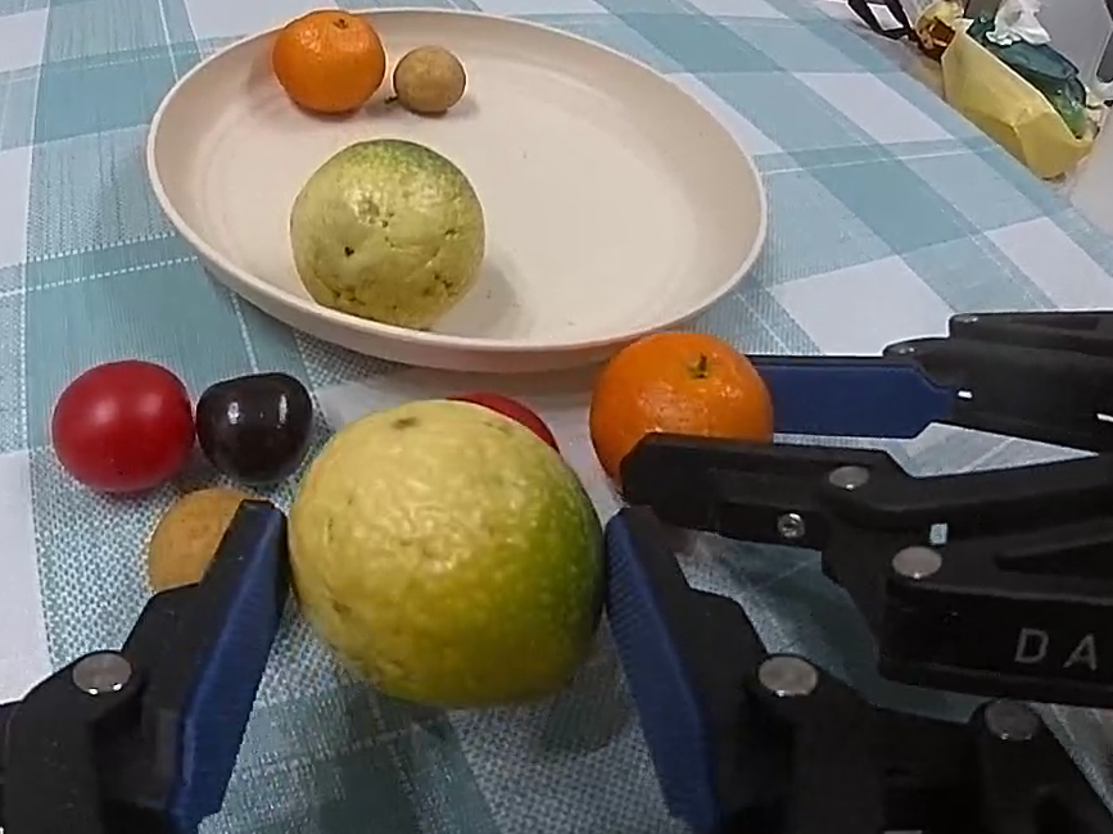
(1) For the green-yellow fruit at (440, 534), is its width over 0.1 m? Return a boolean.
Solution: False
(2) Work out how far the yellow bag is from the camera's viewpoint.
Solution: From where the picture was taken, the yellow bag is about 0.553 m away.
